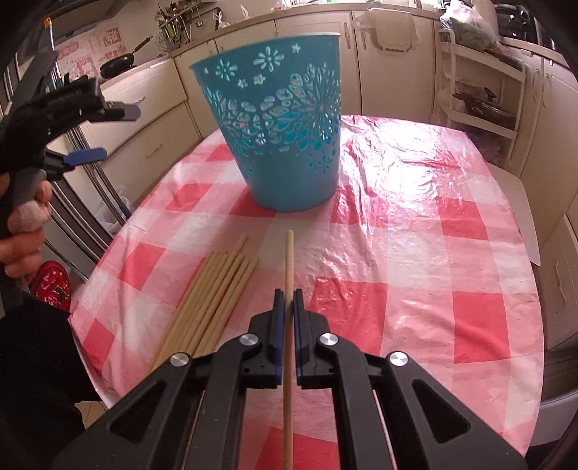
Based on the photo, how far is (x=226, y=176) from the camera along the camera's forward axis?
28.8 cm

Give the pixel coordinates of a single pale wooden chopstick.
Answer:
[288, 260]

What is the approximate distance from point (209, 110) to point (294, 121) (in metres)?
1.407

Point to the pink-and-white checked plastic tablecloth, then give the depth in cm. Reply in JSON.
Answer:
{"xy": [415, 253], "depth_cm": 16.2}

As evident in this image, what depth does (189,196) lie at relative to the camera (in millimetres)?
274

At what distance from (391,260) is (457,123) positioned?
89.4 centimetres

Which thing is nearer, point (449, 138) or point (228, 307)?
point (228, 307)

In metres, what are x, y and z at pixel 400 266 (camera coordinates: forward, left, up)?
(0.158, -0.087, -0.019)

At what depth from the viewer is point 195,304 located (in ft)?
0.551

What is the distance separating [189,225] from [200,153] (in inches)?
7.49

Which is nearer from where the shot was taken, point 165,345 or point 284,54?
point 284,54

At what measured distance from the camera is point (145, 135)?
3.181 ft

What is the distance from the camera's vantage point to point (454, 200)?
7.39 inches

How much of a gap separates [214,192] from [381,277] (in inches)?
8.64

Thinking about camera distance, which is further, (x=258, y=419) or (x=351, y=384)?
(x=258, y=419)

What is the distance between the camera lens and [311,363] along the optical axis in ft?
0.232

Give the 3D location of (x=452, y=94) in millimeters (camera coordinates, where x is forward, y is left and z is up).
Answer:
(510, -606, 545)

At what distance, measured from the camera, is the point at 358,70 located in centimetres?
76.8

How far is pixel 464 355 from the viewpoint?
0.100 m
